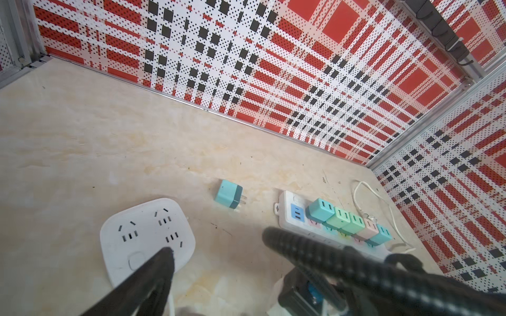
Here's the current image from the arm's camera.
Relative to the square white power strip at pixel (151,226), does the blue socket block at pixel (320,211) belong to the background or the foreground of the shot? The background.
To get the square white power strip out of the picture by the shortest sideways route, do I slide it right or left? Left.
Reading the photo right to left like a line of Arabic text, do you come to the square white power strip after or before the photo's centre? After.
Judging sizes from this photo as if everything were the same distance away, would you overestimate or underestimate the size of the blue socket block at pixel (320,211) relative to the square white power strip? Underestimate.
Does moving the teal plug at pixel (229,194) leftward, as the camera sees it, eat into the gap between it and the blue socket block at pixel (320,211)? No.
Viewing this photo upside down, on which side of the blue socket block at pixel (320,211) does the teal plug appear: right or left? Right.
